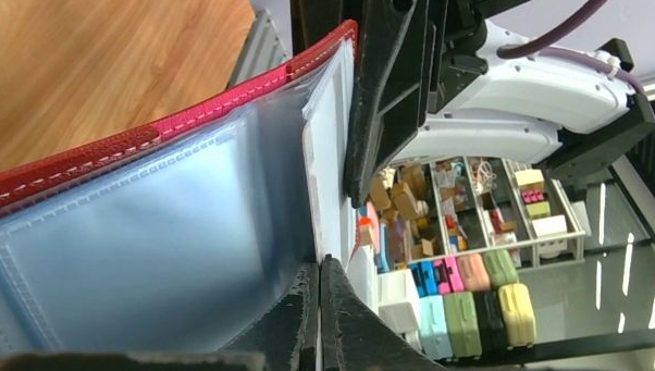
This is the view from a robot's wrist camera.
[request] Tell me: the point at (x=455, y=301) or the point at (x=402, y=222), which is nearer the camera?
[reply] the point at (x=455, y=301)
[request] Give me the difference in range between the point at (x=507, y=346) and the point at (x=567, y=101), the first being farther. (Unit: feet)
[reply] 11.5 ft
[request] Depth check: is the point at (x=595, y=282) in front of the point at (x=223, y=139) from the camera's point of view?
[reply] no
[request] Checking: how far is the point at (x=455, y=301) from the point at (x=412, y=359)? (Unit: feet)
[reply] 13.2 ft
[request] Could you check if the point at (x=412, y=359) is closer to the camera than 0.5 ft?
[reply] yes
[request] In the actual world, the point at (x=223, y=139) is how far from the point at (x=507, y=346)? (Unit: feet)
[reply] 14.3 ft
